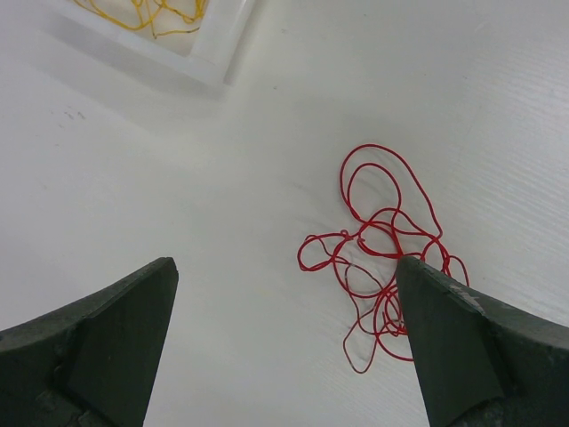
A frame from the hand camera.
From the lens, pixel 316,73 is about 0.291 metres away.
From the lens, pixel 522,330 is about 0.076 metres away.
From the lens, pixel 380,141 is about 0.279 metres away.
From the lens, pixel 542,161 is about 0.245 metres away.
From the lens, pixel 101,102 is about 0.363 metres away.
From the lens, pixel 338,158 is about 0.290 metres away.
